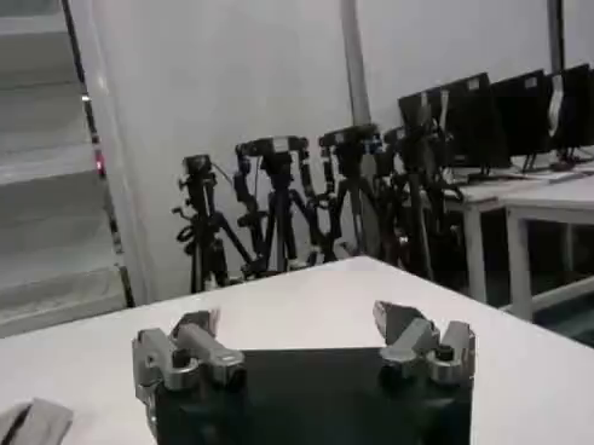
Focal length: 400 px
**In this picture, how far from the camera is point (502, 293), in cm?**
173.8 cm

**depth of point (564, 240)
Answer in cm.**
213.3 cm

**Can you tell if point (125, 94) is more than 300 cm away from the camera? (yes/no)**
No

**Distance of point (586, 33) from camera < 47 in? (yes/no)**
No

